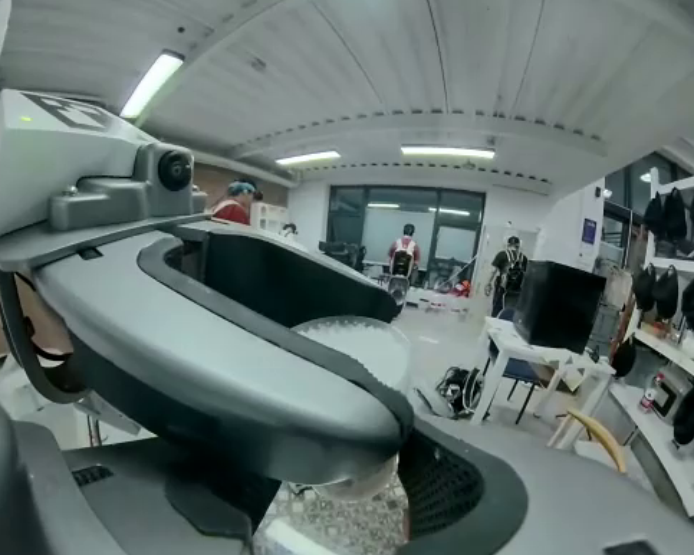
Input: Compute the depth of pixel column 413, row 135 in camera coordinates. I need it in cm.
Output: Pixel column 413, row 135 sits about 291.3 centimeters away.
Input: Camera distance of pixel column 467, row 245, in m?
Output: The depth is 4.099 meters.
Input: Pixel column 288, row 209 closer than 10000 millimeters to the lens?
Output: Yes.
